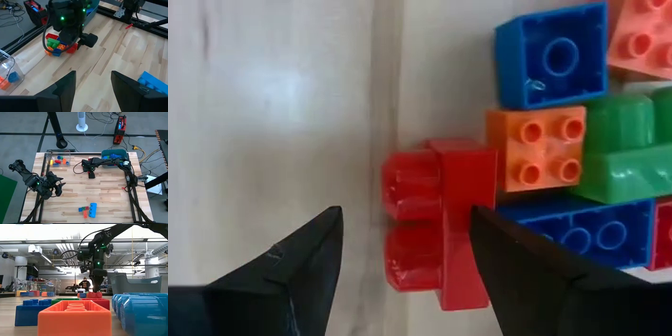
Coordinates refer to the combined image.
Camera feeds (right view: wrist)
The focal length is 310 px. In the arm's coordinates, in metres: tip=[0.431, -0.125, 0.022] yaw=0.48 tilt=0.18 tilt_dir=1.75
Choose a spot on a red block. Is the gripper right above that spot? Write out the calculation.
Red block: pixel (438, 224)
Going straight down, the gripper lands at: (411, 214)
Error right in the picture ≈ 0.011 m
Error up in the picture ≈ -0.005 m
Picture right, in the arm's axes = (cos(yaw), sin(yaw)) = (cos(0.48), sin(0.48)) = (0.887, 0.462)
Picture up, in the arm's axes = (-sin(yaw), cos(yaw)) = (-0.462, 0.887)
Move = error right × picture right + error up × picture up = 0.011 × (0.887, 0.462) + (-0.005) × (-0.462, 0.887) = (0.012, 0.001) m
New position = tip + move = (0.431, -0.125) + (0.012, 0.001) = (0.443, -0.124) m
Length of the move = √(0.012² + 0.001²) = 0.012 m
Lined up (within 0.02 m)? 0.012 < 0.02, so yes
